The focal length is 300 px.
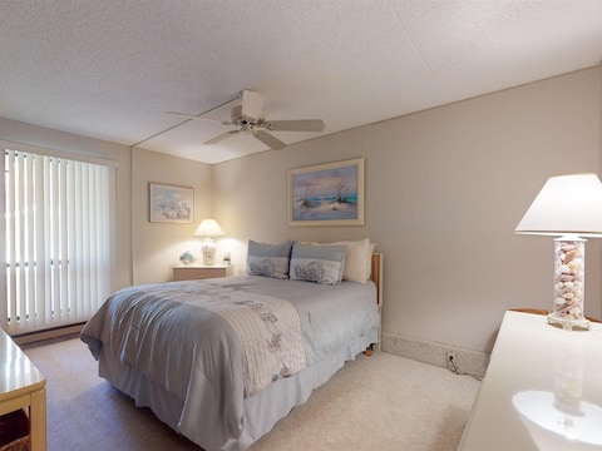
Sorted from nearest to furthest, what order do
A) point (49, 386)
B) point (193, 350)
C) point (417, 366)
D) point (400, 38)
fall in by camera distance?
point (193, 350) → point (400, 38) → point (49, 386) → point (417, 366)

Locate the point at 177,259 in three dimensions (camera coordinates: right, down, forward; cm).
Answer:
(-189, 53, 436)

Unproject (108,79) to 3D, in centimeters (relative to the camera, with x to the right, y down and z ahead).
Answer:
(-149, -112, 217)

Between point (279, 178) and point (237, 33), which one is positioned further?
point (279, 178)

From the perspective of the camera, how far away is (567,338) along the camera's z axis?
51.0 inches

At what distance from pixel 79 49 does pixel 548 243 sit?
3.58m

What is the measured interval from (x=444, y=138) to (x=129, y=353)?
10.2 ft

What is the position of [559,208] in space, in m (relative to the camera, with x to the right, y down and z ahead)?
(1.14, -0.07, 1.40)

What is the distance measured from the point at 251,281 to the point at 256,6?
222 centimetres

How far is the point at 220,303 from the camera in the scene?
6.34 feet

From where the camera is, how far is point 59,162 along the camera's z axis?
10.4 ft

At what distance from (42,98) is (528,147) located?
4.08 meters

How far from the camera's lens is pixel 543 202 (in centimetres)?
145

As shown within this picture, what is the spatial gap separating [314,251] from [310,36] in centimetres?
188

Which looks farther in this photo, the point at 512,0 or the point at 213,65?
the point at 213,65

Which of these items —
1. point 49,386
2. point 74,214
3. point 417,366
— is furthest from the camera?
point 74,214

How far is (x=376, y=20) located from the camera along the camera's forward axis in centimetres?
168

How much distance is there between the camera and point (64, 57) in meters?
1.87

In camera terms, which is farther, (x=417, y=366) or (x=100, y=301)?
(x=100, y=301)

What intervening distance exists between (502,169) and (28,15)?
3389 mm

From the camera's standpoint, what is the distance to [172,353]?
5.37 ft

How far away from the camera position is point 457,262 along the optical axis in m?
2.75

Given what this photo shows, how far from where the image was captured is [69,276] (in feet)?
10.7
